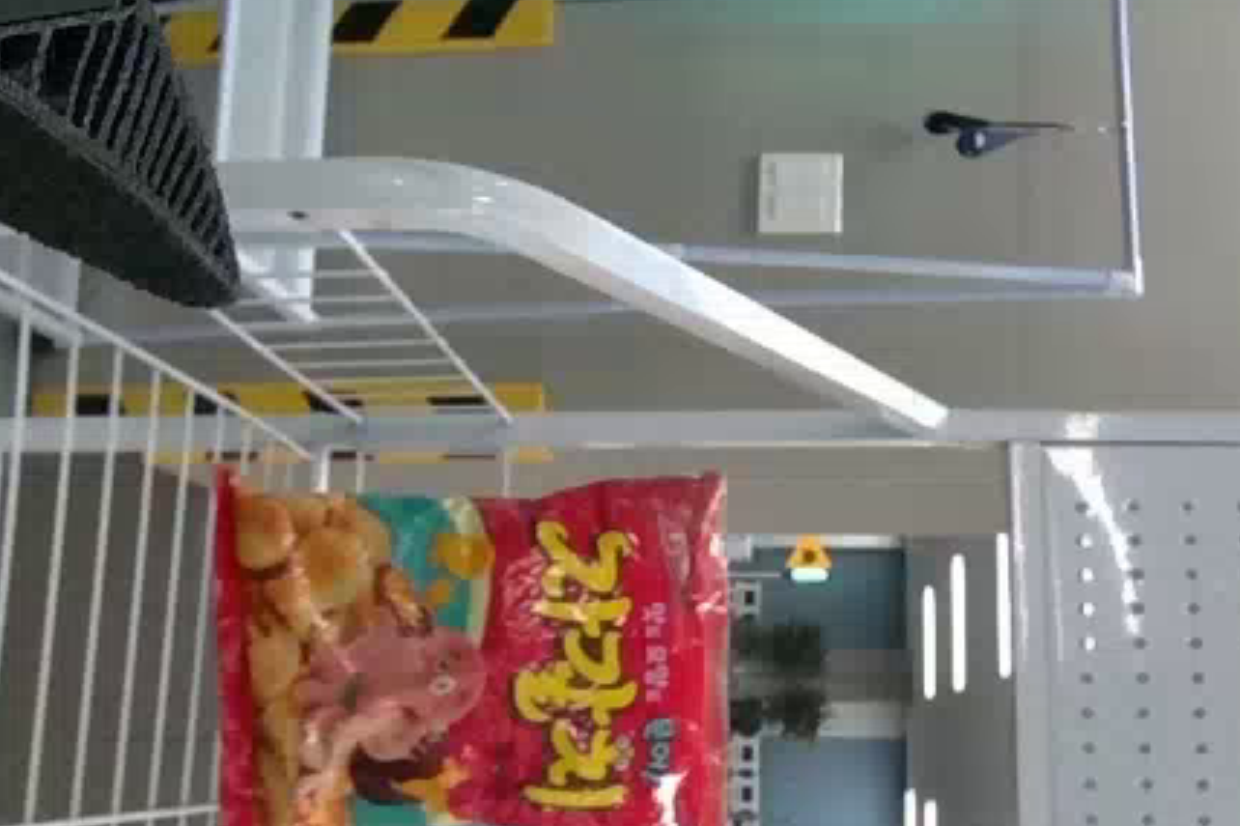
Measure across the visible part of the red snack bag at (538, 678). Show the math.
Physical span ≈ 21.6 cm
Edge pixels: (224, 678), (725, 678)
Span in the image = 725 − 224 = 501 px
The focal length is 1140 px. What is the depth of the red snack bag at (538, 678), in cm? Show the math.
Depth = focal length × physical span / span in the image = 1140 × 21.6 / 501 = 49.1 cm
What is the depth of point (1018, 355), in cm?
156.1
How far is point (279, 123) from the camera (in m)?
1.510
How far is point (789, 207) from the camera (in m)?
1.629
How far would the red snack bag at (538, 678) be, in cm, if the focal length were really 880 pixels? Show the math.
Depth = focal length × physical span / span in the image = 880 × 21.6 / 501 = 37.9 cm
